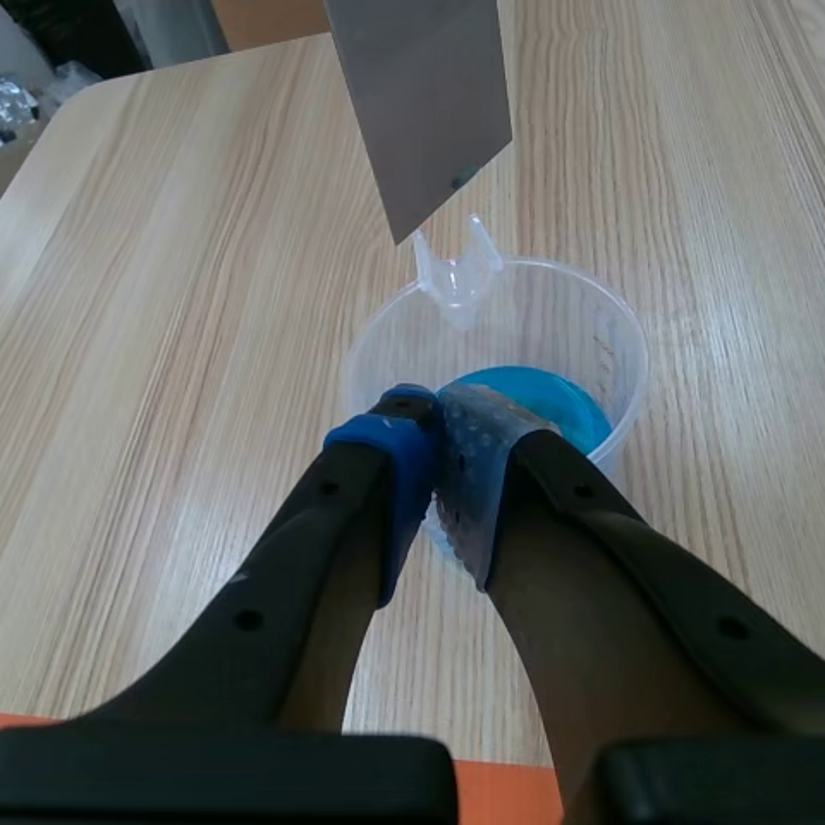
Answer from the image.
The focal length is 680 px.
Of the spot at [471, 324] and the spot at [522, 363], the spot at [471, 324] is higher.
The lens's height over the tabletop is 25.1 cm.
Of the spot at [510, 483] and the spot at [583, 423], the spot at [510, 483] is higher.
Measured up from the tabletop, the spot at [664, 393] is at 0.0 cm.
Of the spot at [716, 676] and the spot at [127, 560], the spot at [716, 676] is higher.
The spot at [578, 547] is 16.8 cm above the tabletop.
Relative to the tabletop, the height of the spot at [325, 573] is 18.1 cm.
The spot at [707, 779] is 19.6 cm above the tabletop.
